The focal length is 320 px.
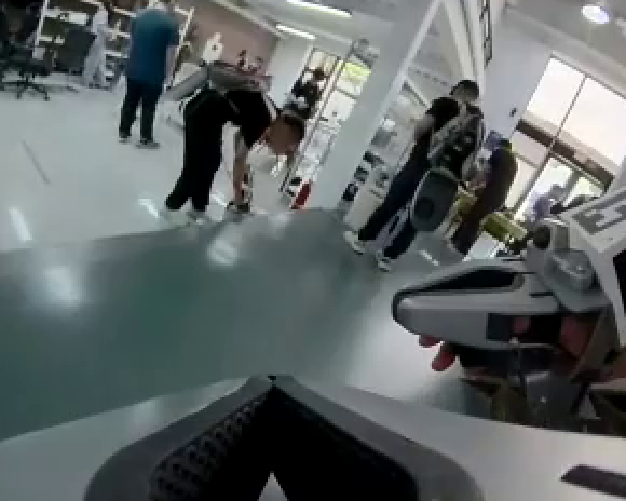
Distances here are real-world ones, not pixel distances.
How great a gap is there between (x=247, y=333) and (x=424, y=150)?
5.898 ft

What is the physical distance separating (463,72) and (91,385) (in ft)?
18.619

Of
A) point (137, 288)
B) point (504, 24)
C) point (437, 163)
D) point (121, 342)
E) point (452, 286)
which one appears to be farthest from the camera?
point (504, 24)

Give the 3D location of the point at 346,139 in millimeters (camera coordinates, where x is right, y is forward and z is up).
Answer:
(344, 3095, 1085)

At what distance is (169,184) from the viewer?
281.8cm

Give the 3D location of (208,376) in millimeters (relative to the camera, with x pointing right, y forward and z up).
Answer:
(-366, 1108, -462)

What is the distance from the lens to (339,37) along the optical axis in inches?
188.22

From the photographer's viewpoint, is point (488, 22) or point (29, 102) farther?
point (488, 22)

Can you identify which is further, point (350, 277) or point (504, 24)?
point (504, 24)

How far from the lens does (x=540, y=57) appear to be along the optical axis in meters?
5.818

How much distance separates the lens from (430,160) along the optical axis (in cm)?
221.3

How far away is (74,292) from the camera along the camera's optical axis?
1059mm

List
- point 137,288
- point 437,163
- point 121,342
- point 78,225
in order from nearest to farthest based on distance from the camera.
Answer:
point 121,342, point 137,288, point 78,225, point 437,163

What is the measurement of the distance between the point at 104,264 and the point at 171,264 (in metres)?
0.326

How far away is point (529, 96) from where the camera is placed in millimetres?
6165

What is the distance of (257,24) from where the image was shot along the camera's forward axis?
497.6 centimetres

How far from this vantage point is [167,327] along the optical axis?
3.886ft

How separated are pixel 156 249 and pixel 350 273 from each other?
1372 millimetres

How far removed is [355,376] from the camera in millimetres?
1480

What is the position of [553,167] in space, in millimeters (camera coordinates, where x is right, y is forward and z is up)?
(5332, 6339, 1689)

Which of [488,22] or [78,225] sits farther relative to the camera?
[488,22]

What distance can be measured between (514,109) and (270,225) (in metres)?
6.885

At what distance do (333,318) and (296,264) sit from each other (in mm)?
477
